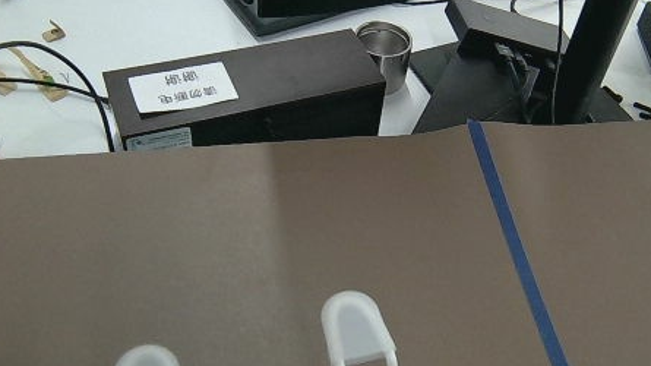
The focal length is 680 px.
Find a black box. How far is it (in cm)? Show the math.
Position in the image: (313, 87)
Endpoints: (110, 98), (384, 81)
Size in the image = √((384 - 110)² + (98 - 81)²) = 275 px
Real size ≈ 22.8 cm
Depth = focal length × real size / size in the image = 680 × 22.8 / 275 = 56.4 cm
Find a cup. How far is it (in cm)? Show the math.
Position in the image: (388, 43)
Endpoints: (376, 20), (404, 77)
Size in the image = √((404 - 376)² + (77 - 20)²) = 64 px
Real size ≈ 6.3 cm
Depth = focal length × real size / size in the image = 680 × 6.3 / 64 = 66.9 cm
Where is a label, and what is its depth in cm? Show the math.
Position in the image: (189, 87)
Endpoints: (134, 96), (231, 80)
Size in the image = √((231 - 134)² + (96 - 80)²) = 98 px
Real size ≈ 7.9 cm
Depth = focal length × real size / size in the image = 680 × 7.9 / 98 = 54.8 cm
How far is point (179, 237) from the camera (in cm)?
42.0
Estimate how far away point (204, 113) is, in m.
0.545
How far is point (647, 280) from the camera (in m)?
0.434
